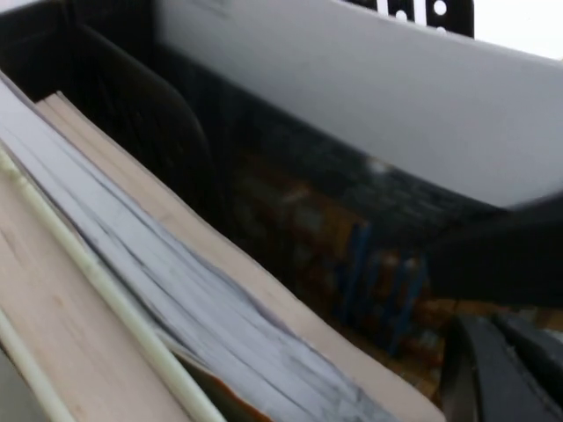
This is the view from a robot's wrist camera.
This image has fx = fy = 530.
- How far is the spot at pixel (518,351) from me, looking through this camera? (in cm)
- Maybe 9.7 centimeters.
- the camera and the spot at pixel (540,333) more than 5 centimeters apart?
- Yes
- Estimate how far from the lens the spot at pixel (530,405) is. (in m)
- It's about 0.078 meters away.
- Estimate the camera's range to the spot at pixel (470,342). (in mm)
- It's 98 millimeters away.
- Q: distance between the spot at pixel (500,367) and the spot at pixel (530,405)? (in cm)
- Around 1.1 centimeters, point to point.
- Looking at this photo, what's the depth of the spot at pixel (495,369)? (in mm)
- 88 millimeters.
